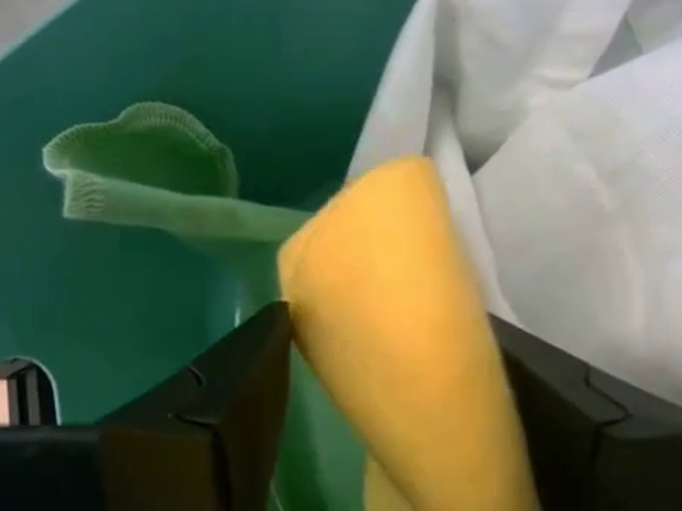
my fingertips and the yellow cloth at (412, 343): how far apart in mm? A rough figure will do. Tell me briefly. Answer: Estimated at 35 millimetres.
